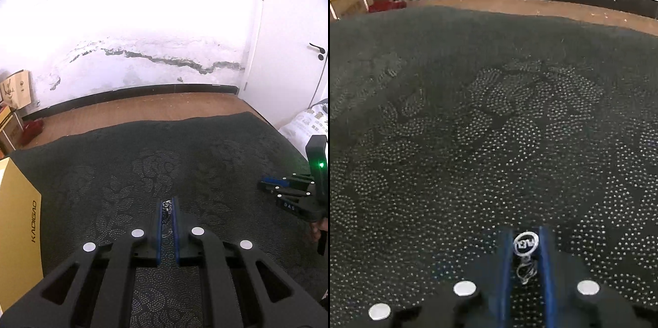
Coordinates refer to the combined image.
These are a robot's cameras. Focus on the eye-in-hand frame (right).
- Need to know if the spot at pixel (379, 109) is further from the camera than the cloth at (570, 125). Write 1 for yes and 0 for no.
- 1
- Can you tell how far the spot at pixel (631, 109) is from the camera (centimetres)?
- 16.7 centimetres
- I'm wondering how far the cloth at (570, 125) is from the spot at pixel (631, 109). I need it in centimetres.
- 4.8 centimetres
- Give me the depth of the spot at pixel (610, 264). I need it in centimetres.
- 11.4 centimetres
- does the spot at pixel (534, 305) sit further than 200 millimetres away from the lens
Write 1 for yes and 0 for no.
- 0
